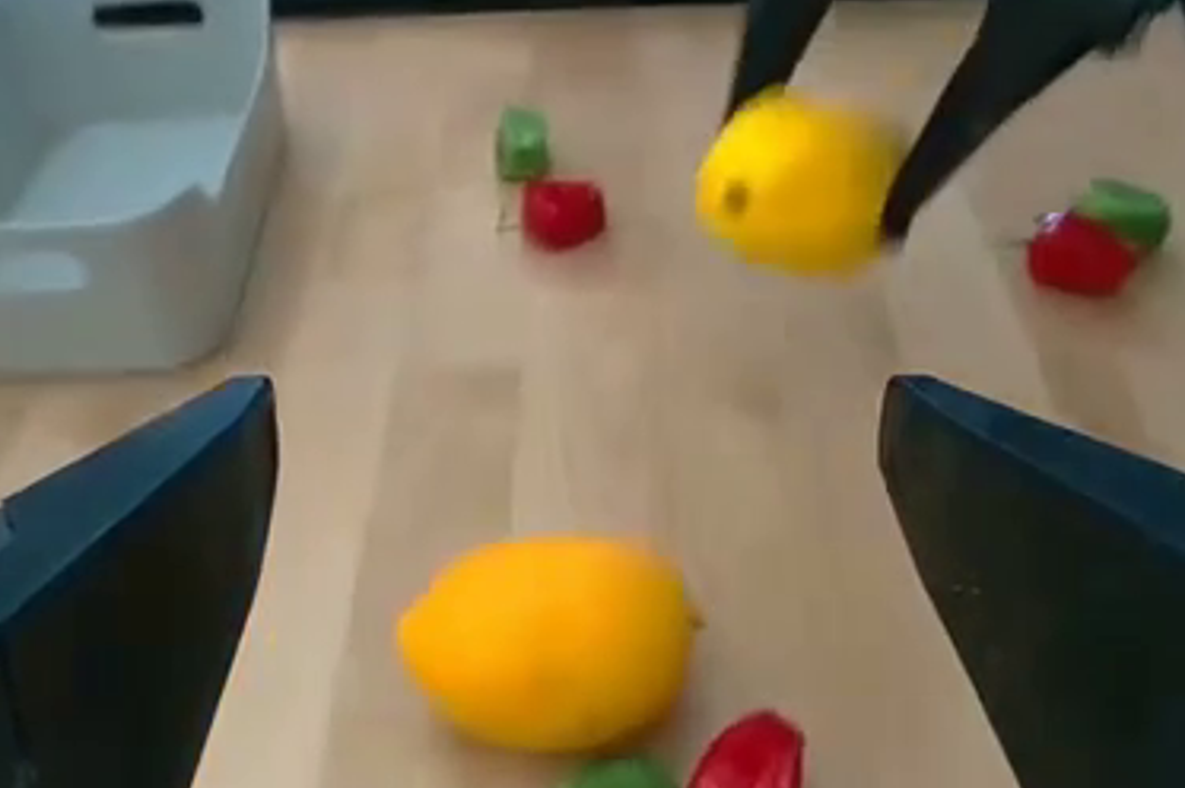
For a two-finger grasp, how wide is the yellow lemon-shaped fruit near x=548, y=627?
=> Approximately 5.2 cm.
From the image, estimate how long the yellow lemon-shaped fruit near x=548, y=627 really is.
=> I make the yellow lemon-shaped fruit near x=548, y=627 about 7.5 cm.
Let me know the depth of the yellow lemon-shaped fruit near x=548, y=627.
=> It's 25.4 cm away.
